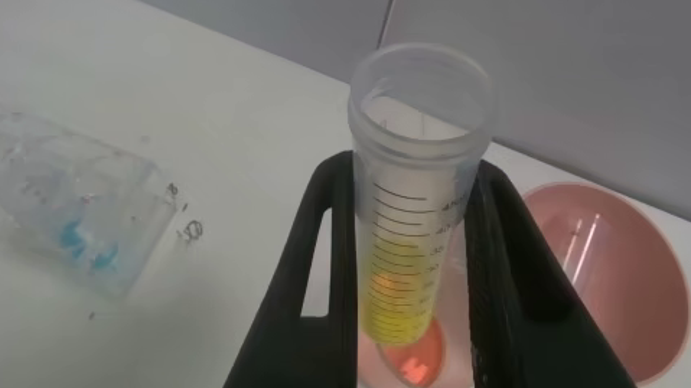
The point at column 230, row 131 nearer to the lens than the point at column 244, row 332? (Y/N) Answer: N
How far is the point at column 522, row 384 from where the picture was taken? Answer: About 6.9 cm
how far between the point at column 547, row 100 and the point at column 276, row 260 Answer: About 25.6 cm
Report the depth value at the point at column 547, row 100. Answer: About 37.8 cm
